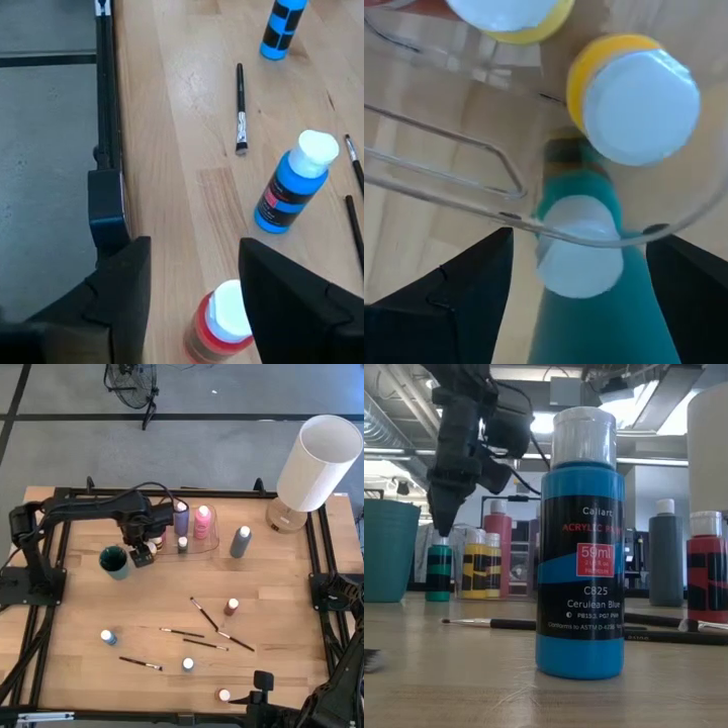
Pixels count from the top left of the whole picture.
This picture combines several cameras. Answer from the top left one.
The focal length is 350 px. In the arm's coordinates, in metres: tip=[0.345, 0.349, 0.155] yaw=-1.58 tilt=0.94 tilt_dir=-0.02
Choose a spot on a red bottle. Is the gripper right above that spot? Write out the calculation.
Red bottle: pixel (217, 319)
Where the gripper would land: (178, 349)
Error right in the image: about 0.014 m
Error up in the image: about -0.003 m
Image right, in the arm's axes = (cos(yaw), sin(yaw)) = (cos(-1.58), sin(-1.58)) = (-0.009, -1.000)
Image up, in the arm's axes = (-sin(yaw), cos(yaw)) = (1.000, -0.009)
Move = error right * image right + error up * image up = 0.014 * (-0.009, -1.000) + (-0.003) * (1.000, -0.009) = (-0.003, -0.014) m
Goal = tip + move = (0.345, 0.349) + (-0.003, -0.014) = (0.342, 0.335) m
Distance to move = sqrt((-0.003)^2 + (-0.014)^2) = 0.014 m
Lined up (within 0.02 m)? 0.014 < 0.02, so yes
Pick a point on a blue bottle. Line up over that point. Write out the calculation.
Blue bottle: pixel (288, 185)
Where the gripper would land: (178, 349)
Error right in the image: about 0.077 m
Error up in the image: about 0.097 m
Image right, in the arm's axes = (cos(yaw), sin(yaw)) = (cos(-1.58), sin(-1.58)) = (-0.009, -1.000)
Image up, in the arm's axes = (-sin(yaw), cos(yaw)) = (1.000, -0.009)
Move = error right * image right + error up * image up = 0.077 * (-0.009, -1.000) + 0.097 * (1.000, -0.009) = (0.096, -0.078) m
Goal = tip + move = (0.345, 0.349) + (0.096, -0.078) = (0.441, 0.271) m
Distance to move = sqrt(0.096^2 + (-0.078)^2) = 0.124 m
Lined up before moving (within 0.02 m)? 0.124 >= 0.02, so no
